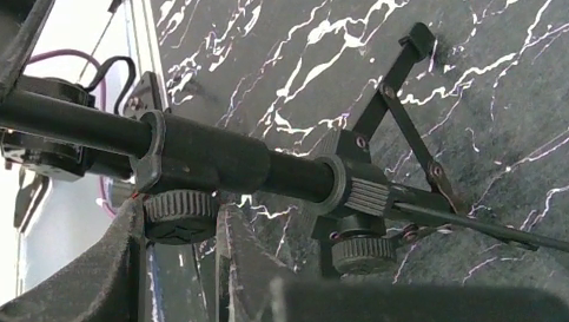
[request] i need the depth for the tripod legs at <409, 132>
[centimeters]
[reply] 24.2 cm
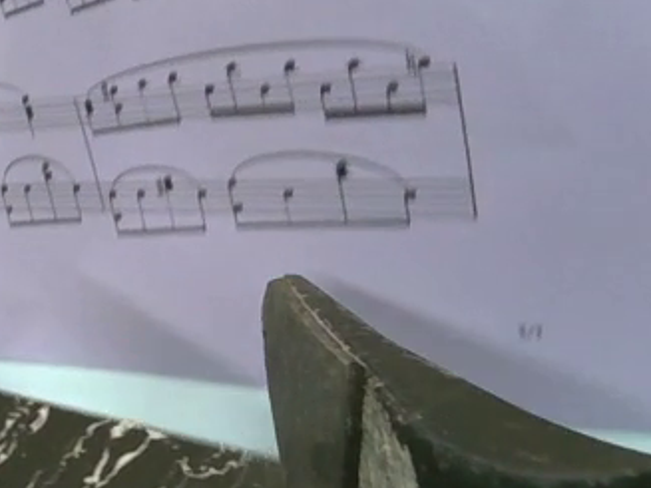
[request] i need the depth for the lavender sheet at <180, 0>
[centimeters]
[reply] 14.8 cm
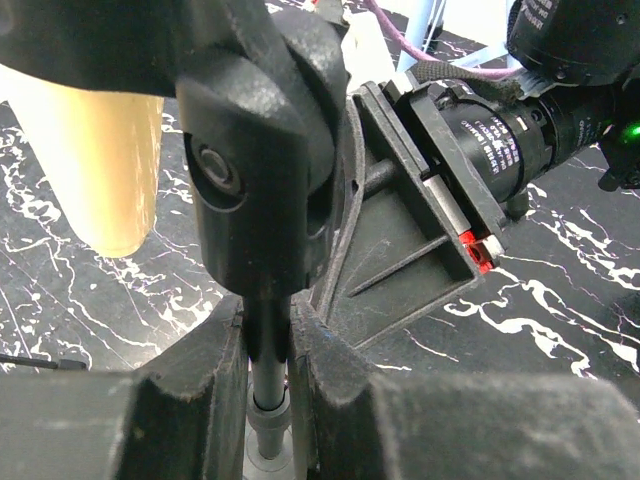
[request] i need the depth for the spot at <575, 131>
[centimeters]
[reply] 22.5 cm
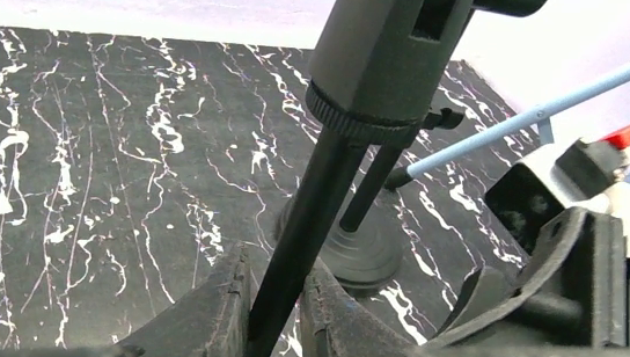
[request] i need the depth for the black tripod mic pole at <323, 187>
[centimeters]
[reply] 10.1 cm
